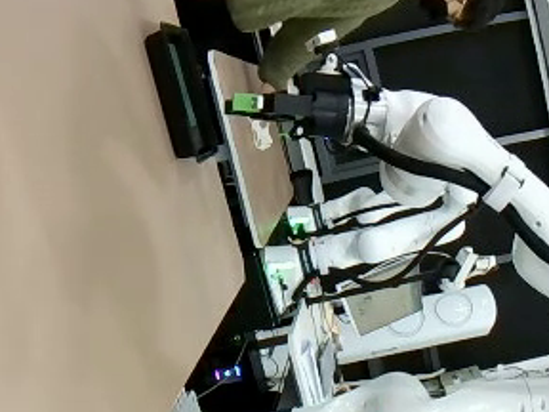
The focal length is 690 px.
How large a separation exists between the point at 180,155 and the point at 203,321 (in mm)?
217

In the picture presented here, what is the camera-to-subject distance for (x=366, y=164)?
493.5cm

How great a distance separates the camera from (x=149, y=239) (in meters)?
0.72

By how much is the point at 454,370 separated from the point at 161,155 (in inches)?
186.32

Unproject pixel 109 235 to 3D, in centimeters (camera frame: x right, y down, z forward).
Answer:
(-14.8, 2.4, 61.0)

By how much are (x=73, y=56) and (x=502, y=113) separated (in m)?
4.57

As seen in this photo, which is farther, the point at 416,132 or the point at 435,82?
the point at 435,82

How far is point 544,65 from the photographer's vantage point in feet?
15.11

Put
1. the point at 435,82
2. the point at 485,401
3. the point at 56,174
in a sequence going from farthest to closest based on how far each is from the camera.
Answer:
the point at 435,82
the point at 485,401
the point at 56,174

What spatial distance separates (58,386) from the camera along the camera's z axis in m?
0.44

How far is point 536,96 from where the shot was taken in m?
4.72

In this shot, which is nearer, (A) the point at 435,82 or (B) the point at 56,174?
(B) the point at 56,174

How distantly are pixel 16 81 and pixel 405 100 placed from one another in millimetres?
598

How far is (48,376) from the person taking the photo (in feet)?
1.42

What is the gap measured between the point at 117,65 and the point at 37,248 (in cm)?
32.3

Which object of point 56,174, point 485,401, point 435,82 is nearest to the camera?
point 56,174

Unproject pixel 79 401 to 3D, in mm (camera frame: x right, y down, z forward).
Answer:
(-141, 135, 465)

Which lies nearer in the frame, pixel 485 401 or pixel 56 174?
pixel 56 174

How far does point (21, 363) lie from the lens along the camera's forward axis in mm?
404

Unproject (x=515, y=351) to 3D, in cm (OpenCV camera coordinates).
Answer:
(185.7, 109.6, 500.8)

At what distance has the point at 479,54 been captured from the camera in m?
4.72

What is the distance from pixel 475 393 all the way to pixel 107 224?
58.2 centimetres

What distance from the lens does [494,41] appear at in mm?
4684
